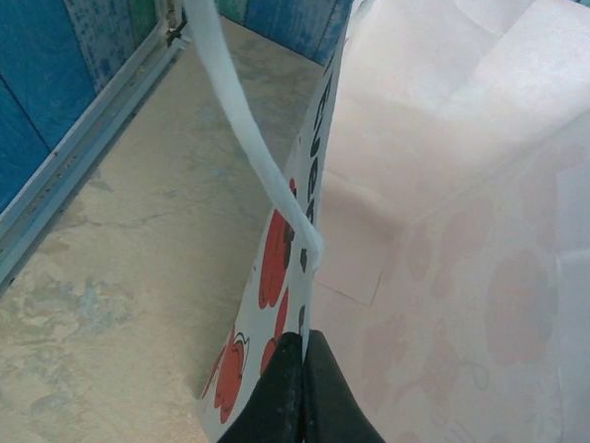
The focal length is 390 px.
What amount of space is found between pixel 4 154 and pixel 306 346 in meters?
0.366

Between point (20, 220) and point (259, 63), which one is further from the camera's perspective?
point (259, 63)

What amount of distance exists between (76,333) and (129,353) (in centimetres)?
4.5

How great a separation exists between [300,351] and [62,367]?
298mm

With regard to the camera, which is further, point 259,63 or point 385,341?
point 259,63

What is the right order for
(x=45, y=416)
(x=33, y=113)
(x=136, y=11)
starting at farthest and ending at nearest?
1. (x=136, y=11)
2. (x=33, y=113)
3. (x=45, y=416)

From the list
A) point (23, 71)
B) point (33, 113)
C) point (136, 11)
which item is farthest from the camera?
point (136, 11)

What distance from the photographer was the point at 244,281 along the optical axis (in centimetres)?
35.4

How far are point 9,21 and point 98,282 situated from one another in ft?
0.670

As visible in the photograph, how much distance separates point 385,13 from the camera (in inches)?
7.99

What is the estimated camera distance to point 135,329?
32.1 cm

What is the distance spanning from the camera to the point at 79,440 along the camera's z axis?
28.7cm

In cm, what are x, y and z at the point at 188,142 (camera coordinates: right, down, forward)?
(-10.6, -7.8, 38.6)

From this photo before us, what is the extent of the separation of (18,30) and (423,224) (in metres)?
0.357

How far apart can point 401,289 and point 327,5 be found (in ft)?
0.996

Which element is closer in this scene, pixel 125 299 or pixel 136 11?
pixel 125 299

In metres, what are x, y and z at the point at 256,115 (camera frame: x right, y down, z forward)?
(-0.041, -0.112, 0.413)

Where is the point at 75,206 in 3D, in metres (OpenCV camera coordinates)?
(-0.194, -0.013, 0.342)

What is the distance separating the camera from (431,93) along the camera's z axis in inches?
9.60

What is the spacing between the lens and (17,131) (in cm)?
33.5

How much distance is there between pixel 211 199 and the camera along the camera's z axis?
1.220ft

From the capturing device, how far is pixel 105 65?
415 millimetres

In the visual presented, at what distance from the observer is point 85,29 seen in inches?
13.99
